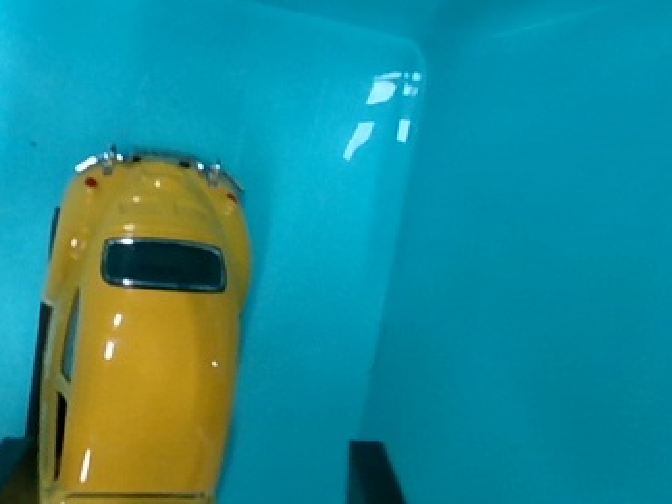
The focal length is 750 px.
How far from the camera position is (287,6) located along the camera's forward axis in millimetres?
174

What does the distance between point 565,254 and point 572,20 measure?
1.92 inches

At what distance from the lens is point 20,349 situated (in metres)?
0.172

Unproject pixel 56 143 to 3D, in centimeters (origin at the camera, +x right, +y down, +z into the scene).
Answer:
(-6.4, -2.5, 16.3)

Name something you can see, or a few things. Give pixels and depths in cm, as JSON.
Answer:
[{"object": "yellow beetle car", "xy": [143, 385], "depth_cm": 14.9}, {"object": "bin wall", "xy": [580, 201], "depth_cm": 15.7}]

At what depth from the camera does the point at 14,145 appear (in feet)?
0.527

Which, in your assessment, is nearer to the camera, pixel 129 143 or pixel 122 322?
pixel 122 322

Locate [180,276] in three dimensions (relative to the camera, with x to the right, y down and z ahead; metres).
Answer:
(-0.032, 0.005, 0.149)

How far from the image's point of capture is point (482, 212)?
0.597ft

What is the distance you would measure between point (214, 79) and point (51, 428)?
0.283 feet

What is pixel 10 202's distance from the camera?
0.536 feet

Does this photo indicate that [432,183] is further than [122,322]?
Yes

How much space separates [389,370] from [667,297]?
0.084 metres

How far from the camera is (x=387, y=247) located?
20.5 cm

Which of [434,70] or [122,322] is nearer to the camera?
[122,322]

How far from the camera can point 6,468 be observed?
139 mm

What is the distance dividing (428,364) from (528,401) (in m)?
0.033

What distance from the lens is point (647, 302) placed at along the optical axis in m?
0.143
